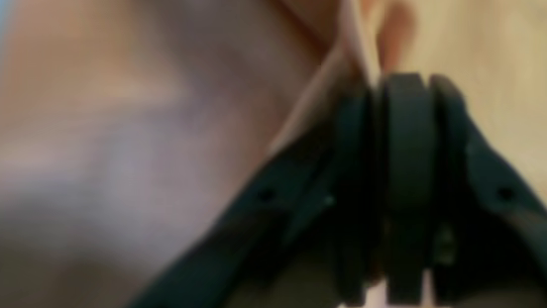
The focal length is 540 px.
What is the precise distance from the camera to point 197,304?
69 mm

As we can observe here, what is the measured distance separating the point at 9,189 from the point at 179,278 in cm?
6.0

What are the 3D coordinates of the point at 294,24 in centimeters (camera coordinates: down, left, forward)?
(-3.0, -0.5, 12.7)

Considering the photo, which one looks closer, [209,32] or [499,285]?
[499,285]

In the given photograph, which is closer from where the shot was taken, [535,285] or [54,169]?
[535,285]

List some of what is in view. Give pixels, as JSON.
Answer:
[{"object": "T-shirt", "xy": [504, 78]}]

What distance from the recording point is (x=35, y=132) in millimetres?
119

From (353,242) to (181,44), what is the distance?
59mm

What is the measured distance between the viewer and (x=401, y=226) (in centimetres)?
9.2

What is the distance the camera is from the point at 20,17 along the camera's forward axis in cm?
12.2

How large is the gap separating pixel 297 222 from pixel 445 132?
0.107 feet

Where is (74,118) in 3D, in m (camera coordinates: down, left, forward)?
(-0.007, 0.039, 0.120)

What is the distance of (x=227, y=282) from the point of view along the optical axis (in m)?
0.072

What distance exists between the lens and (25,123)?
120 mm

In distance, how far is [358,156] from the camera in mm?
92

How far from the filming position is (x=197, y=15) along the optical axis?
0.411 ft

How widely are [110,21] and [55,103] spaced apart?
2.0 cm
